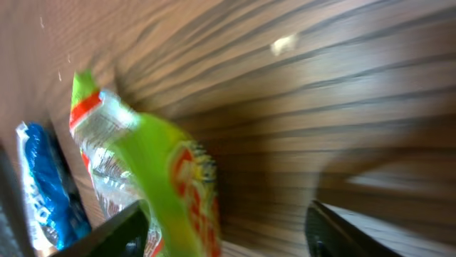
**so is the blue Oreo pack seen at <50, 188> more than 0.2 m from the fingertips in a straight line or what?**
Yes.

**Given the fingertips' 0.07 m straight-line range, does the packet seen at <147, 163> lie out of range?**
No.

